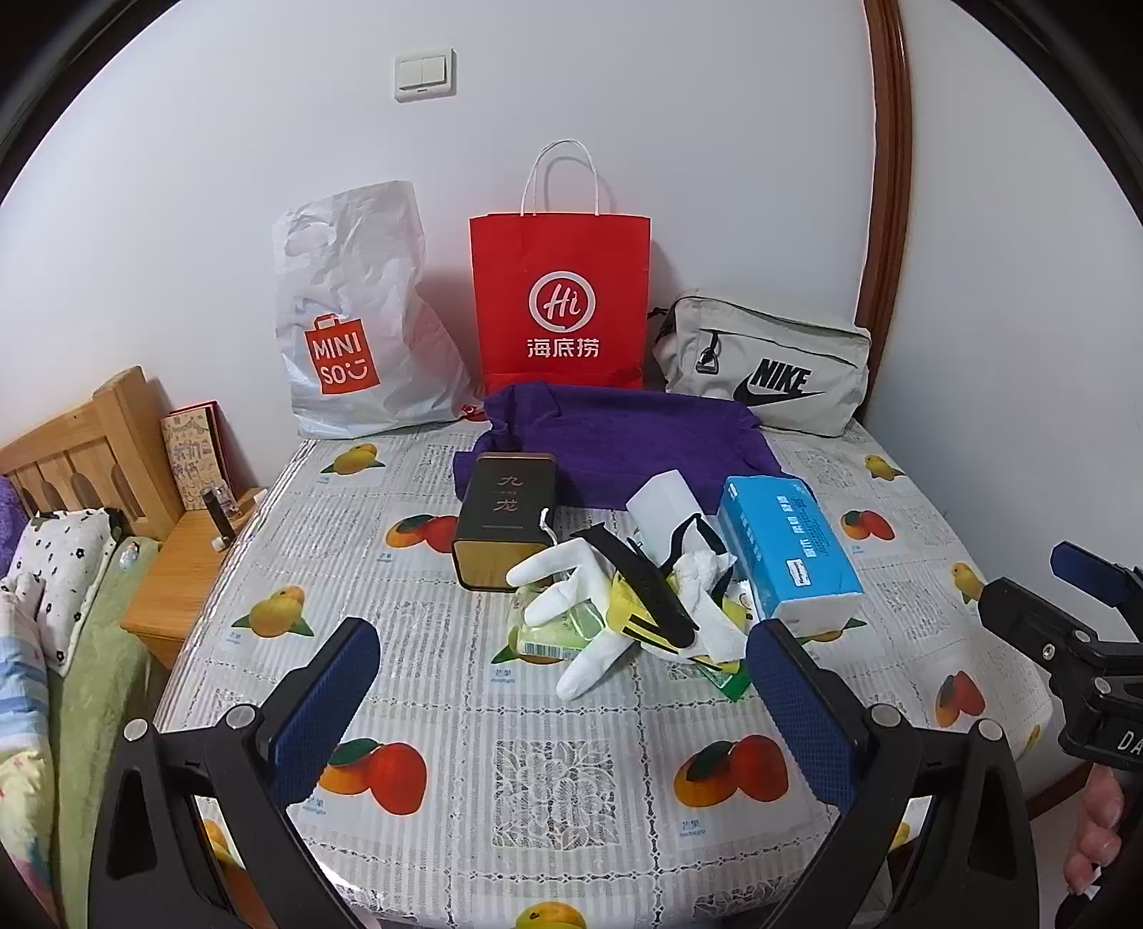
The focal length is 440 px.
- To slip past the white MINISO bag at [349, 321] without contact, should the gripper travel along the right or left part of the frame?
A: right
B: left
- A: right
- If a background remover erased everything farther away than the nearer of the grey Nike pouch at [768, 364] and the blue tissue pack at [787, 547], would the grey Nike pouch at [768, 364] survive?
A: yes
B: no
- B: no
